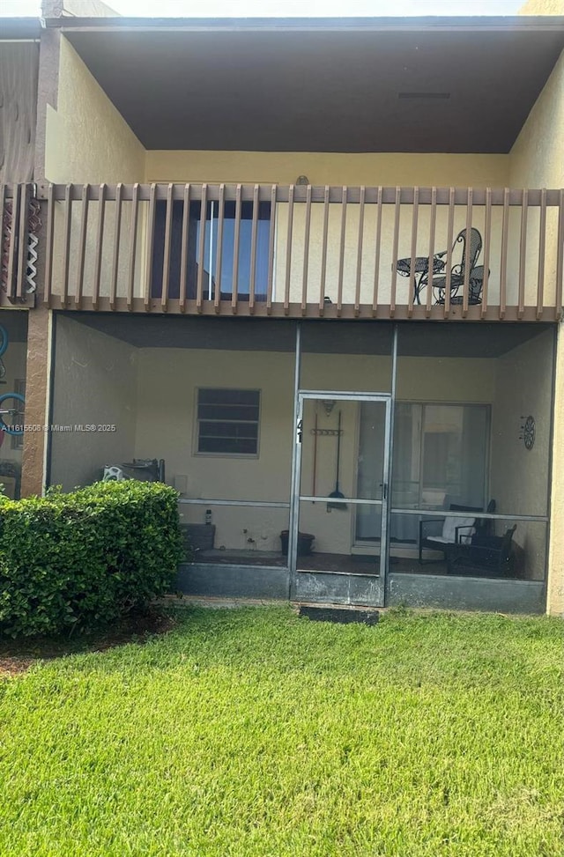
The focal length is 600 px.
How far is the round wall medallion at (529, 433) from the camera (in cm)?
654.7
